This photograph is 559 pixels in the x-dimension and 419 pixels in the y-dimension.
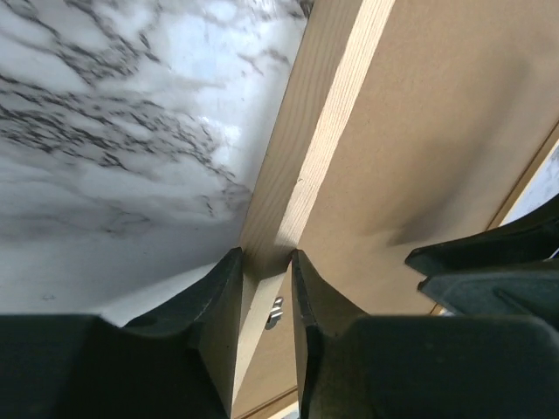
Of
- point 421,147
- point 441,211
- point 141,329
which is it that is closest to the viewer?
point 141,329

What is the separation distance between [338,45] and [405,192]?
125mm

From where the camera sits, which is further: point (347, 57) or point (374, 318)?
point (347, 57)

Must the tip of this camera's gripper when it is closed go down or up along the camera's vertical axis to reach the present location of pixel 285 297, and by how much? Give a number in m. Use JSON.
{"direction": "down", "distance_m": 0.027}

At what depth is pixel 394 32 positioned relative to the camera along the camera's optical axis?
0.137 m

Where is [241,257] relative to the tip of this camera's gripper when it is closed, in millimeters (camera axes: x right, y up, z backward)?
(-10, 1, 11)

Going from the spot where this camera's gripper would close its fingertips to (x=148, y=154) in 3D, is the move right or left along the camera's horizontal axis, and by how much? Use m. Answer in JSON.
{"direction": "left", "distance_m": 0.035}

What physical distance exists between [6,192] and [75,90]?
3.2 cm

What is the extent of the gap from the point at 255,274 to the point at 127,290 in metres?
0.050

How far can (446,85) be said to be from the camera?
0.179 meters

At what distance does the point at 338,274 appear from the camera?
214 mm

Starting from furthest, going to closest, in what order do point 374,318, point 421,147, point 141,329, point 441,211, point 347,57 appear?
point 441,211, point 421,147, point 347,57, point 141,329, point 374,318

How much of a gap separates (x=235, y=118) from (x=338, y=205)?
7.8 cm

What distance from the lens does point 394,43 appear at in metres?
0.140

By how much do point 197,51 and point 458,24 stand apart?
0.130 m

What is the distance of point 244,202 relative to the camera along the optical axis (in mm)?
142

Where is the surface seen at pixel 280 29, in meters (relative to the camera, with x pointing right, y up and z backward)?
(-0.001, 0.060, -0.110)

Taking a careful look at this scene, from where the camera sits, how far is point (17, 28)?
73 mm

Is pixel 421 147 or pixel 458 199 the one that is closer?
pixel 421 147

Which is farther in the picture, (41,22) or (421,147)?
(421,147)

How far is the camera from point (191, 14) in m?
0.092

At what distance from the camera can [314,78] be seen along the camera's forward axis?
0.117 m

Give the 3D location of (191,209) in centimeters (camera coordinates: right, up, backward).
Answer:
(-3.4, 0.2, -12.7)

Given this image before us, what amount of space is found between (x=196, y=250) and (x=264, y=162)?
4.5 centimetres

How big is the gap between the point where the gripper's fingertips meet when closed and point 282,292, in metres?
0.044

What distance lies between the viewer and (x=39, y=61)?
7.8 cm

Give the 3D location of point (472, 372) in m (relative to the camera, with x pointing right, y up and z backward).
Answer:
(0.017, -0.014, -0.031)
